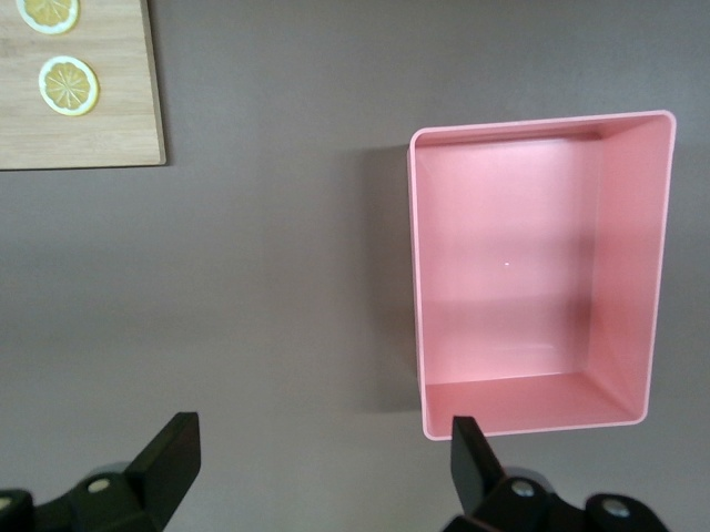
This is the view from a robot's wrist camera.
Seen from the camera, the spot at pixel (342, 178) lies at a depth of 489 millimeters.
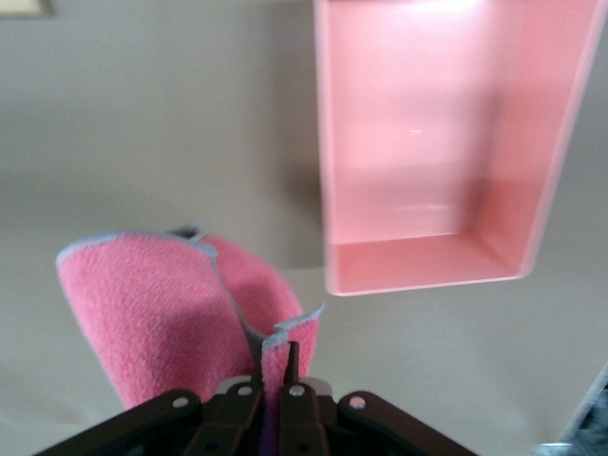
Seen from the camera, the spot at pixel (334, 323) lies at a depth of 594 millimeters.
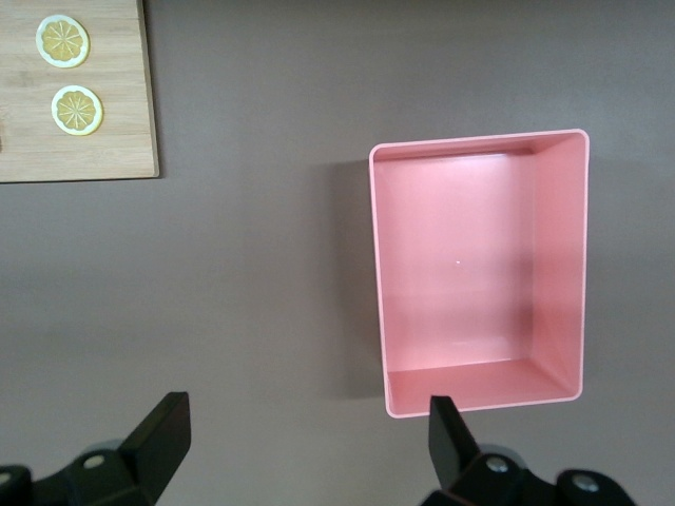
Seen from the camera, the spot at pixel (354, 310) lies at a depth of 567 millimeters.
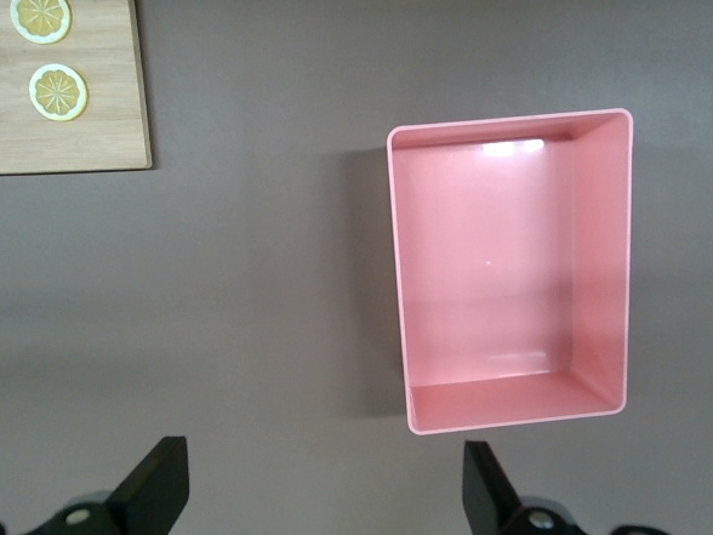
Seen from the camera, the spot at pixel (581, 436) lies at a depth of 616 millimeters.
